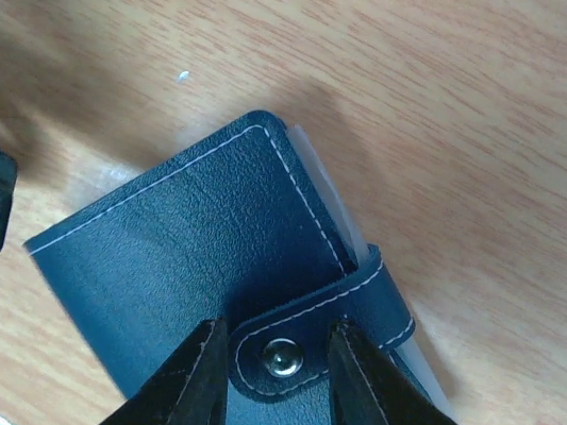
(1) Which is more close to camera, the spot at (x=442, y=65) or the spot at (x=39, y=308)?
Solution: The spot at (x=442, y=65).
(2) Which is more close to camera, the spot at (x=472, y=107) or the spot at (x=169, y=381)?
Solution: The spot at (x=169, y=381).
(3) How far is the spot at (x=488, y=82) from where the picture was taken, in inches?
Solution: 3.8 inches.
(4) How far does the camera sit from the spot at (x=135, y=47), in inches?
Solution: 4.2 inches.
